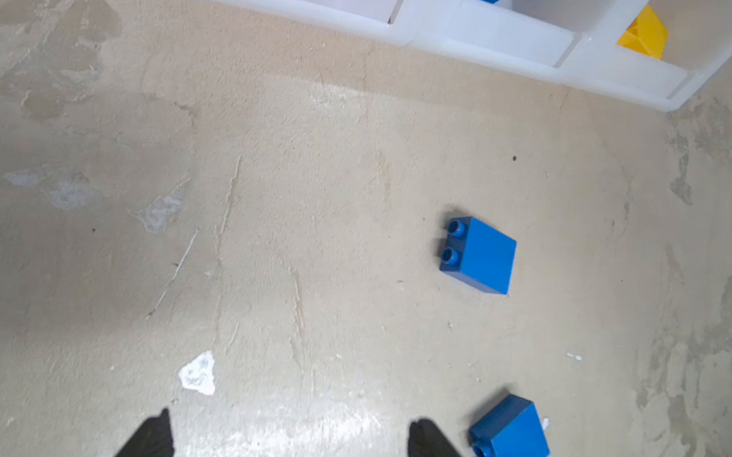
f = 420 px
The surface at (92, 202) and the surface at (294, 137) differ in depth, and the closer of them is the surface at (92, 202).
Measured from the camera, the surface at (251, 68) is 20.3 cm away.
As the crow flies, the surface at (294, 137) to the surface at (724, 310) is 41.8 cm.
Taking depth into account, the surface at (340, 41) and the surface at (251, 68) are 5.7 cm apart.
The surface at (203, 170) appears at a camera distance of 18.8 cm.
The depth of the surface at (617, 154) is 36.6 cm.
